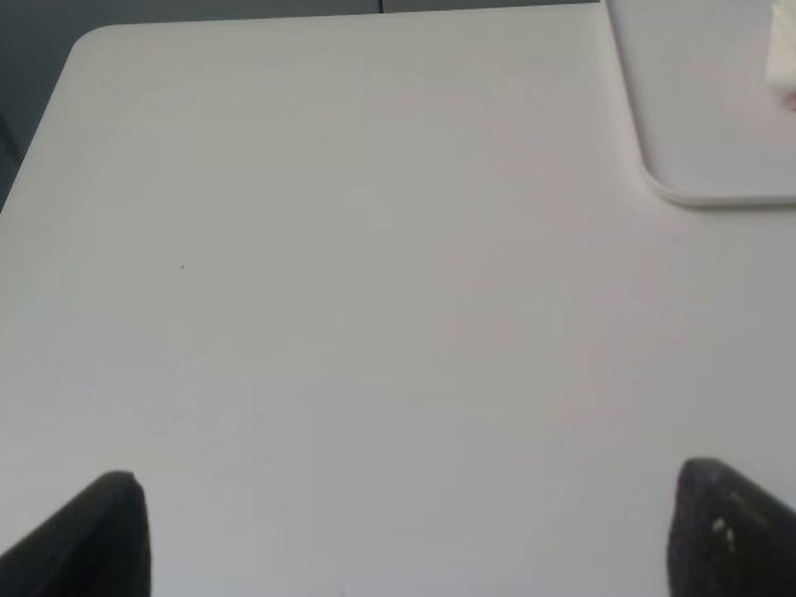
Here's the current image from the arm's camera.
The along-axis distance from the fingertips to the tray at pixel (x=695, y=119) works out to 38.3 centimeters.
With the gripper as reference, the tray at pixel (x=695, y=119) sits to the right.
